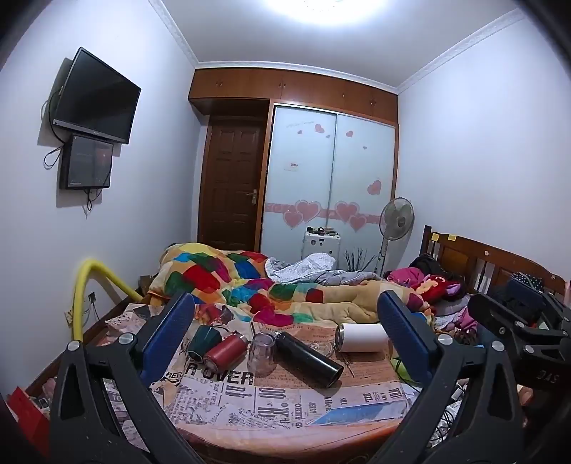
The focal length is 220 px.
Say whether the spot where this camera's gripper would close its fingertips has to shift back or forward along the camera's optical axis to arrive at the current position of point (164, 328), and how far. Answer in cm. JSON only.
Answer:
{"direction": "back", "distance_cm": 5.3}

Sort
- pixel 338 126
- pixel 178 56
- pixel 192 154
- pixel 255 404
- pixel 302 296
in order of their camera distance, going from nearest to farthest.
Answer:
pixel 255 404 < pixel 302 296 < pixel 178 56 < pixel 338 126 < pixel 192 154

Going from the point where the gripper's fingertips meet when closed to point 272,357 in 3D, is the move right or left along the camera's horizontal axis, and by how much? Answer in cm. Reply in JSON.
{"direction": "left", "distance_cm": 3.2}

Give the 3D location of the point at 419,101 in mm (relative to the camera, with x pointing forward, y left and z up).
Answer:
(1737, -1438, 1380)

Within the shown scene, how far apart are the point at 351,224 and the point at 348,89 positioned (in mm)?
1637

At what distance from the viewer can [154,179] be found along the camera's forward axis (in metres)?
1.785

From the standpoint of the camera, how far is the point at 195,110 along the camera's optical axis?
2.382m

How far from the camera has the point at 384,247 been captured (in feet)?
6.968

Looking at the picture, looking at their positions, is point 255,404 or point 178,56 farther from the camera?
point 178,56

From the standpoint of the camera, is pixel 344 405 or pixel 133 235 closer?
pixel 344 405

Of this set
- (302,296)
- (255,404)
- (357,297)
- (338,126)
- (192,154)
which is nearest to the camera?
(255,404)

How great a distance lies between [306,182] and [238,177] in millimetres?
1045

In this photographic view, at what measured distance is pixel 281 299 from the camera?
1000 millimetres

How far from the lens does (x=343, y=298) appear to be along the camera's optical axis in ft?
3.113

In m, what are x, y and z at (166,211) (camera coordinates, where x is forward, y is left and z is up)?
(2.129, 1.302, 0.203)

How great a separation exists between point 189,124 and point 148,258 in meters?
1.707

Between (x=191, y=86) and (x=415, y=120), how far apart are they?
2.621 metres

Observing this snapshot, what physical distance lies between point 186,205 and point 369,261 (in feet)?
7.956

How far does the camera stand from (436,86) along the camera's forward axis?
4.548 ft

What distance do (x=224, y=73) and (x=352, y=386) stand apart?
115.11 inches

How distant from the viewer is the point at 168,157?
2002mm

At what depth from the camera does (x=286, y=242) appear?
2450 millimetres

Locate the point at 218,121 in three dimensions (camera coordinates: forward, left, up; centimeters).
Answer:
(277.0, 96.0, 156.2)

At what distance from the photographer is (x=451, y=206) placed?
139.7 cm

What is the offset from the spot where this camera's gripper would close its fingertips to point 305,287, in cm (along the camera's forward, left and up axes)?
(92.9, -9.6, -24.9)

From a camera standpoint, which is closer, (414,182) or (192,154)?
(414,182)

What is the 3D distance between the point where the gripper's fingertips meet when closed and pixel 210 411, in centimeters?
40.6
